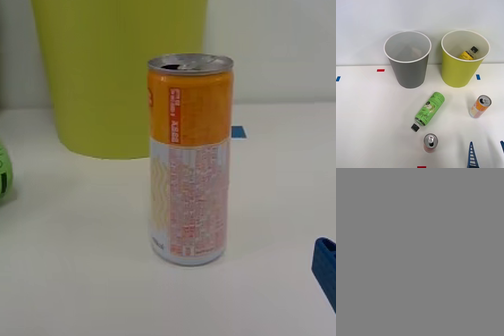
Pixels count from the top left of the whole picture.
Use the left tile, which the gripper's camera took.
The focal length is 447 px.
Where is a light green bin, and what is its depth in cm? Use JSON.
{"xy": [115, 29], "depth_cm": 39.9}
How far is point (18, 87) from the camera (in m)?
0.618
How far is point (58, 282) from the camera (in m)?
0.286
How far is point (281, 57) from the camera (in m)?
0.599
